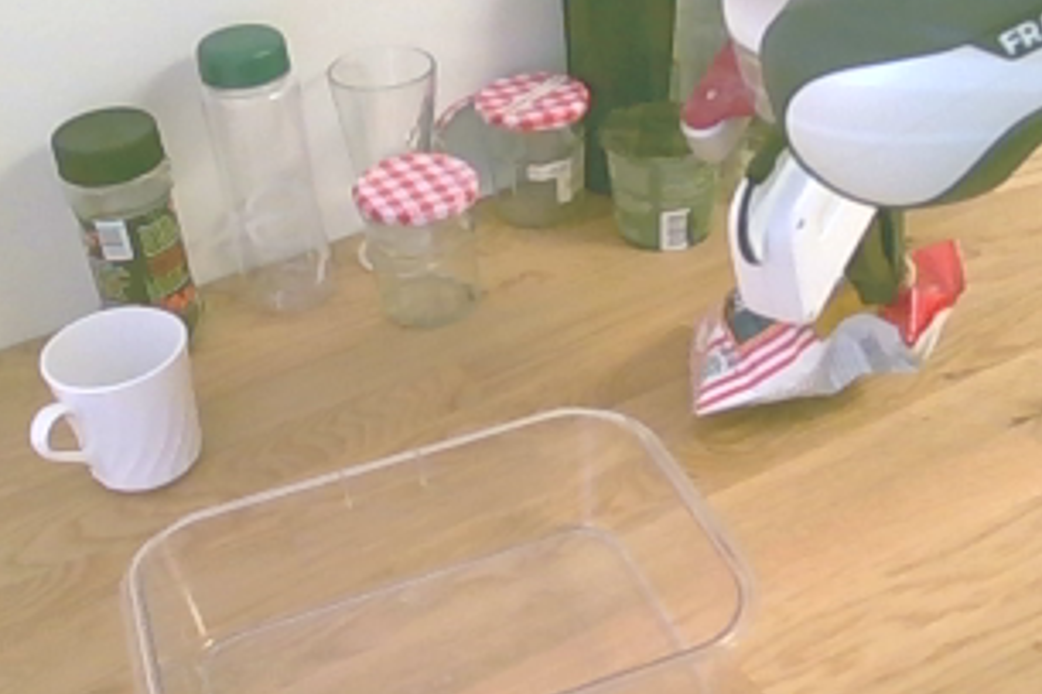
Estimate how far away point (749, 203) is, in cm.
59.9
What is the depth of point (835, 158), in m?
0.474
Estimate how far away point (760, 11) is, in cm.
57.2
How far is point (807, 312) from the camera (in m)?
0.640
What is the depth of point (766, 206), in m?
0.606
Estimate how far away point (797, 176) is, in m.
0.608
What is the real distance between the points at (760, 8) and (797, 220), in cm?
9.5
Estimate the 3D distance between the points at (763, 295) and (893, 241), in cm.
12.5
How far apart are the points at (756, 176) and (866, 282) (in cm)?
17.9
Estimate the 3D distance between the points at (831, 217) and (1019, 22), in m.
0.231
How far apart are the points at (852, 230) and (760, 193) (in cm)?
8.3
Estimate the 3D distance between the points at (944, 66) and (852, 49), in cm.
3.1
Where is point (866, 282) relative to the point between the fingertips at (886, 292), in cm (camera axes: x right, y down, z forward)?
-1.7, -0.4, -2.1
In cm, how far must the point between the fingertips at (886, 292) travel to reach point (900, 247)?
3.9
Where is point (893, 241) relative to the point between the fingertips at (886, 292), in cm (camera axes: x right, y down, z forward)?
-0.8, -2.5, -4.3
